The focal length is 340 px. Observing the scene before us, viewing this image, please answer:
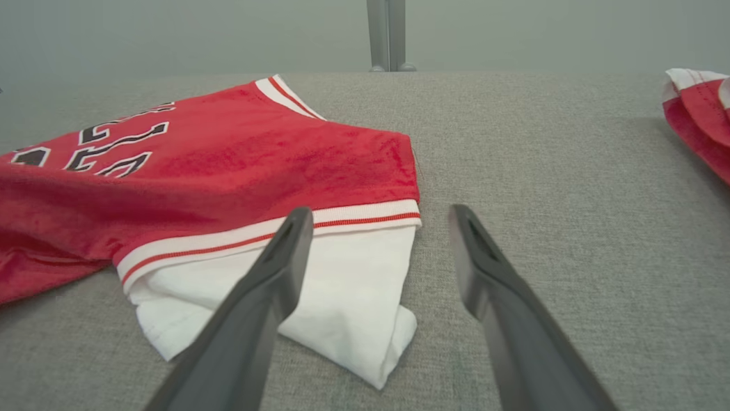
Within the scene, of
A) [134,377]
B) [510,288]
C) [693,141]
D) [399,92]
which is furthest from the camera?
[399,92]

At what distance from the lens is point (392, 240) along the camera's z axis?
0.18m

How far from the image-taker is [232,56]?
64.8 centimetres

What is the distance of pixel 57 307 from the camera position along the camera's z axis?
0.18 m

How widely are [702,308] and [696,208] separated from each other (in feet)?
0.23

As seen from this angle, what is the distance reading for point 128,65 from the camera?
68.9 centimetres

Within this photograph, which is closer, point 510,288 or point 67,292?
point 510,288

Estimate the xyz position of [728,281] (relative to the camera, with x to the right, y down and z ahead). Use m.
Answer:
(0.177, 0.037, 0.161)

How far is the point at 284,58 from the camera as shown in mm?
641

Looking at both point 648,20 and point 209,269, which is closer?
point 209,269

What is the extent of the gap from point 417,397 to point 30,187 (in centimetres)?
20.0

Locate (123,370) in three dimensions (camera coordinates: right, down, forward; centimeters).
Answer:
(-11.0, 7.5, 15.6)

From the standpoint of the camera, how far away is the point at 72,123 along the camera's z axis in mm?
332

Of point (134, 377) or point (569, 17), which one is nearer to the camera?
point (134, 377)

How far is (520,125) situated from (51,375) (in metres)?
0.32

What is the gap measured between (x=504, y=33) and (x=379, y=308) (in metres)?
0.59

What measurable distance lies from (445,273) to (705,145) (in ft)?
0.63

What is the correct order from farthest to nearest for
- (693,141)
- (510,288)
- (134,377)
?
(693,141) > (134,377) > (510,288)

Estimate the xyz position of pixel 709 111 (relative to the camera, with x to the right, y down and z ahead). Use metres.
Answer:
(0.221, -0.060, 0.209)

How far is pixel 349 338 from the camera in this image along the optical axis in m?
0.15

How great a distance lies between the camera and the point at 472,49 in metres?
0.60

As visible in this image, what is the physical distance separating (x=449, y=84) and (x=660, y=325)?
24.1cm

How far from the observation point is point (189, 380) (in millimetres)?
60
